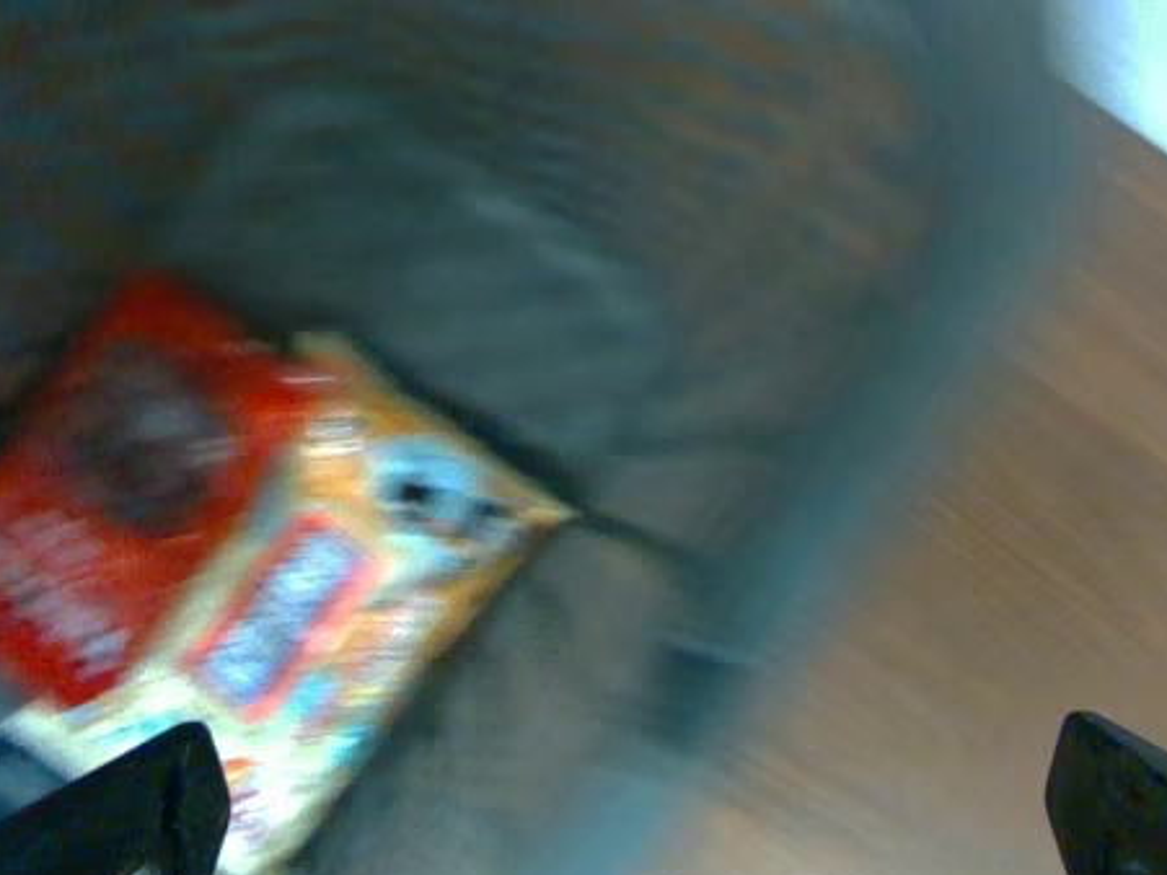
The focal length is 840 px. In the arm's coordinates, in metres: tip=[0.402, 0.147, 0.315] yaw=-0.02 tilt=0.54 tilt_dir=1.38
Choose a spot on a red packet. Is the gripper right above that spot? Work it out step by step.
Red packet: pixel (112, 493)
Where the gripper would land: (576, 584)
Error right in the picture ≈ -0.191 m
Error up in the picture ≈ 0.040 m
Picture right, in the arm's axes = (cos(yaw), sin(yaw)) = (cos(-0.02), sin(-0.02)) = (1.000, -0.020)
Picture up, in the arm's axes = (-sin(yaw), cos(yaw)) = (0.020, 1.000)
Move = error right · picture right + error up · picture up = -0.191 · (1.000, -0.020) + 0.040 · (0.020, 1.000) = (-0.190, 0.044) m
Goal = tip + move = (0.402, 0.147) + (-0.190, 0.044) = (0.212, 0.191) m
Distance to move = √((-0.190)² + 0.044²) = 0.195 m
Lined up (within 0.02 m)? 0.195 ≥ 0.02, so no
